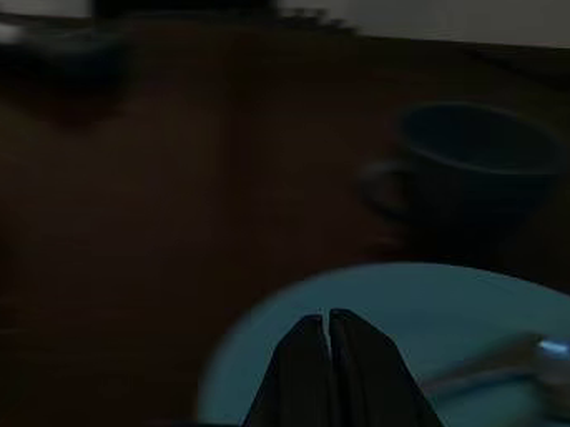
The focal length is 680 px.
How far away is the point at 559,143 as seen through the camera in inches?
14.70

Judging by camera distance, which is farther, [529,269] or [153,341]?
[529,269]

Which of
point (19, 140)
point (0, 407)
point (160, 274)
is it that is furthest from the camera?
point (19, 140)

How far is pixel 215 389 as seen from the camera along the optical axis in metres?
0.25

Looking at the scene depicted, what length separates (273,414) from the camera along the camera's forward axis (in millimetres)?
83

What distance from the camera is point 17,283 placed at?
1.051 feet

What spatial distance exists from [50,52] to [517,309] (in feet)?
1.29

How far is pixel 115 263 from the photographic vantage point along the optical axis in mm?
344

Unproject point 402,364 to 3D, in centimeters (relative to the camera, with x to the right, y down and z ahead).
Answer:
(1.6, 2.0, 9.2)

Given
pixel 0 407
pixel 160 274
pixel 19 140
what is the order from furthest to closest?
pixel 19 140
pixel 160 274
pixel 0 407

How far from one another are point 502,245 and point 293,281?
131 mm

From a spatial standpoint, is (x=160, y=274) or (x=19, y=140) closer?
(x=160, y=274)

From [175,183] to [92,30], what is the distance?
20.1 cm

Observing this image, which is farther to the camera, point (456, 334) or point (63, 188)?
point (63, 188)

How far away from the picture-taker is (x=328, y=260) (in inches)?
14.39

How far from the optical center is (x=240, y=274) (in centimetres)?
34.6

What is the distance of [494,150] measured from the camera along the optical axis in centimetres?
40.9

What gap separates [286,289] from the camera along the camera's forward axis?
13.34 inches

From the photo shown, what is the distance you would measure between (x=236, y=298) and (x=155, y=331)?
46 mm

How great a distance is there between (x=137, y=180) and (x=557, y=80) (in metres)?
0.45

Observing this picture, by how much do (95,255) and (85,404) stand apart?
0.10 meters

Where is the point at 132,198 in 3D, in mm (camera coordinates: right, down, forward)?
(-91, -9, 404)

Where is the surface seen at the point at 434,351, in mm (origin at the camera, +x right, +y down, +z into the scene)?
(65, 61, 302)
